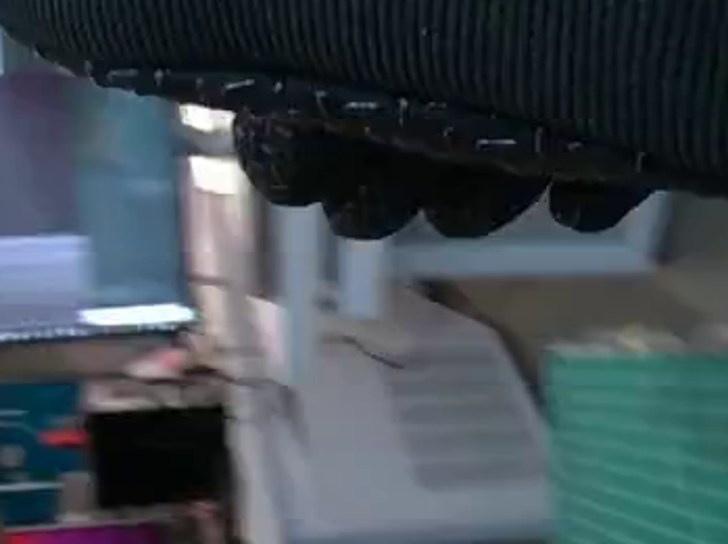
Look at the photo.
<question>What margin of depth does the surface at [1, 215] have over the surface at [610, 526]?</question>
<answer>513 millimetres</answer>
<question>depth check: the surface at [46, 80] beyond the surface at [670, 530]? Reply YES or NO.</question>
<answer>YES</answer>
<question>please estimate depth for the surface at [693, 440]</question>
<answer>378 millimetres</answer>
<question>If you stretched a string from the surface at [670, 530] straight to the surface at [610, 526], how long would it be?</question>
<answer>62 millimetres</answer>
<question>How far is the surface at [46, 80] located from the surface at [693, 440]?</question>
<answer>844 millimetres</answer>
